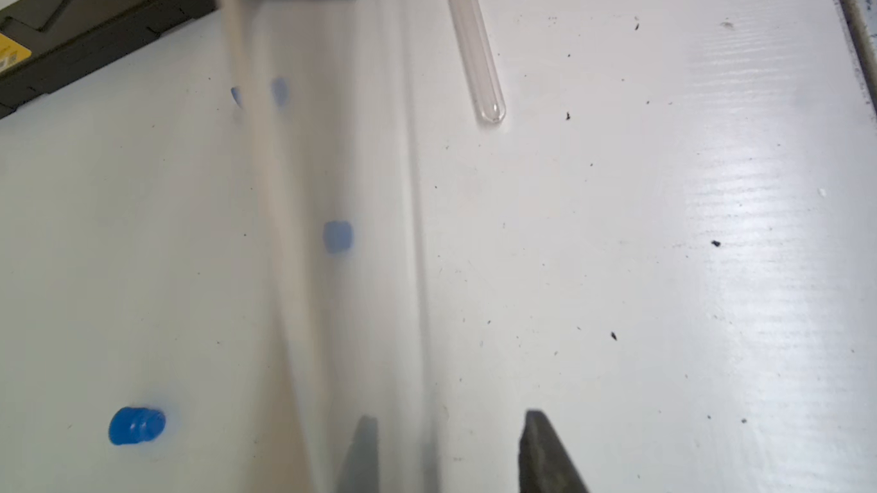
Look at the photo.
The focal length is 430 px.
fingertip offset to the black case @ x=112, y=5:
Left: 261 mm, then up: 59 mm, then forward: 288 mm
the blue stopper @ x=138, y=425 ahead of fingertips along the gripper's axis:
79 mm
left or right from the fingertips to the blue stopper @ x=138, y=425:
Left
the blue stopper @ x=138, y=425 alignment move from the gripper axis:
Left: 158 mm, then down: 106 mm
